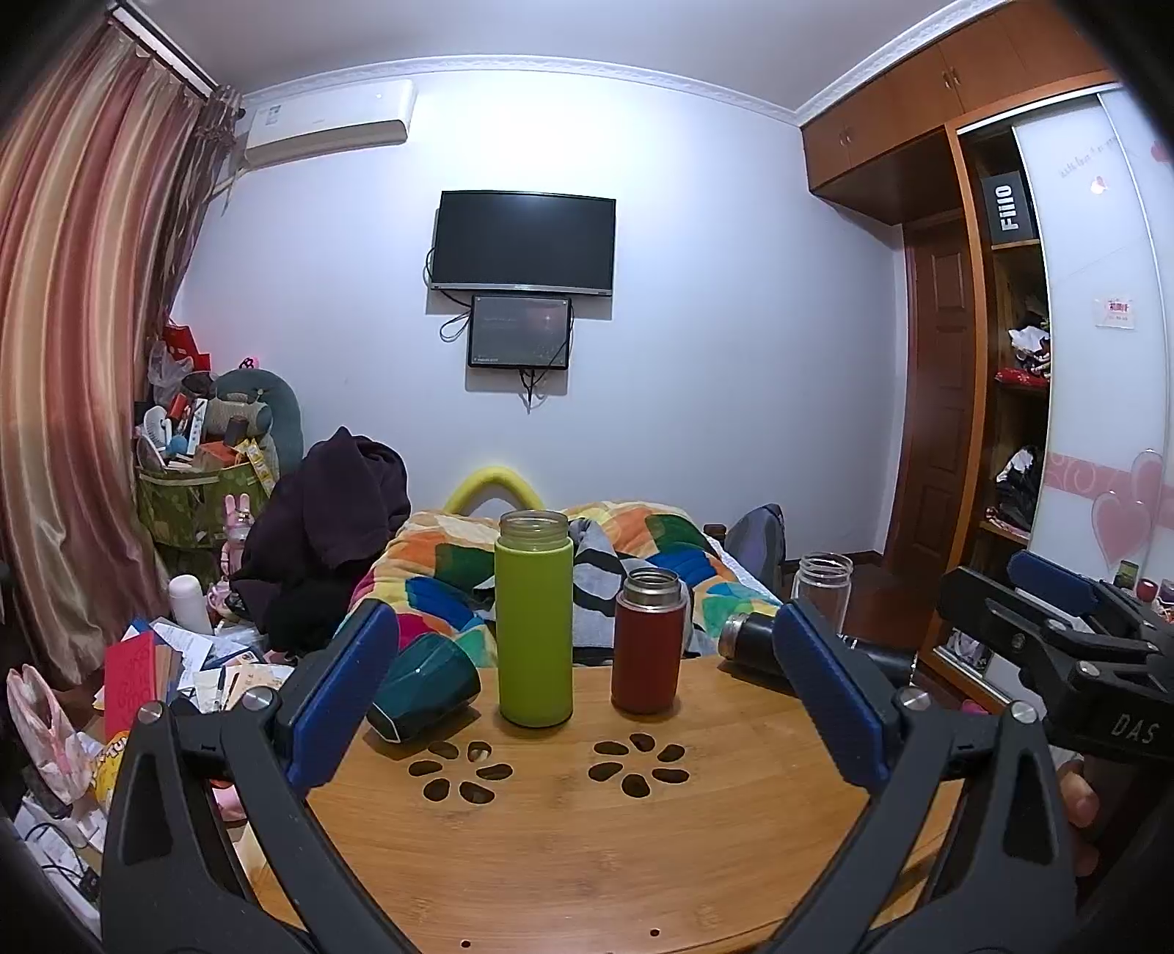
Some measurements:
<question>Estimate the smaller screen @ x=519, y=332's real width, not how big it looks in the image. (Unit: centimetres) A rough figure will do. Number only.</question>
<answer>40</answer>
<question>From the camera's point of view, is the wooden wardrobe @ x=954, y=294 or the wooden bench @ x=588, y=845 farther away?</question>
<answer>wooden wardrobe</answer>
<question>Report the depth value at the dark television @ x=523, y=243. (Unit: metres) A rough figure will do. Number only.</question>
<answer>1.64</answer>
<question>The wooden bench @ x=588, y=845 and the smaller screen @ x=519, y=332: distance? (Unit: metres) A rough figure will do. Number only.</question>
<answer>1.72</answer>
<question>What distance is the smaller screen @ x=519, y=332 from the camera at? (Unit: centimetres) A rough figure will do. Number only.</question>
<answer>171</answer>
